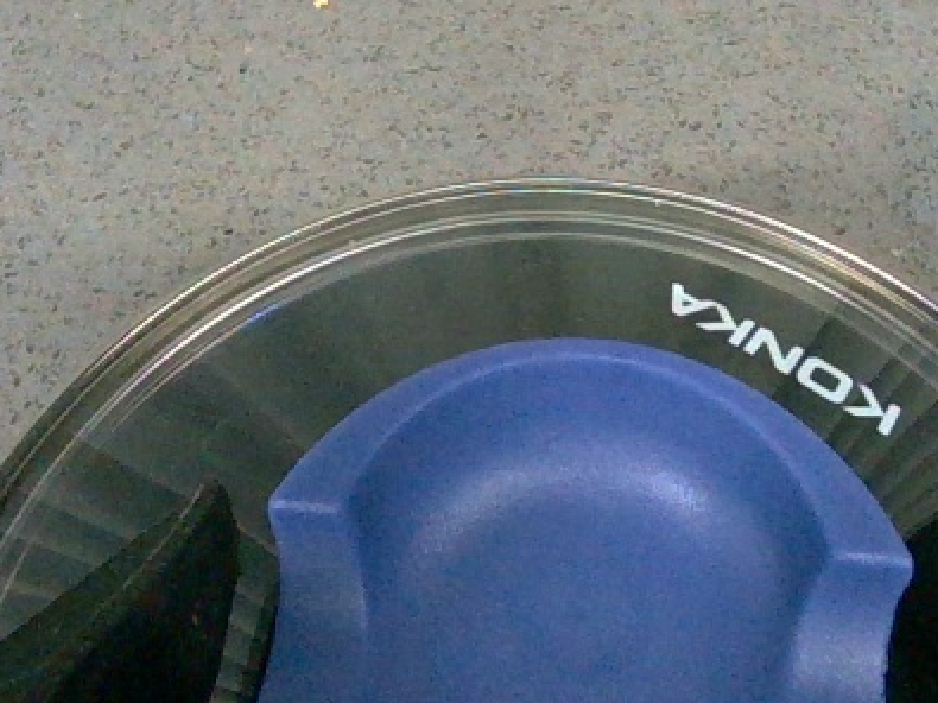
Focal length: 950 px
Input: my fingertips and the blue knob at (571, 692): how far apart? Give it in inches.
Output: 0.9 in
